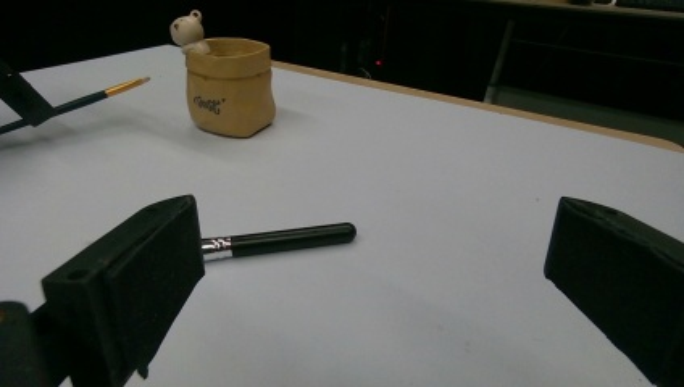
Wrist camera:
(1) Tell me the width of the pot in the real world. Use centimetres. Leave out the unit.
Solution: 7.8
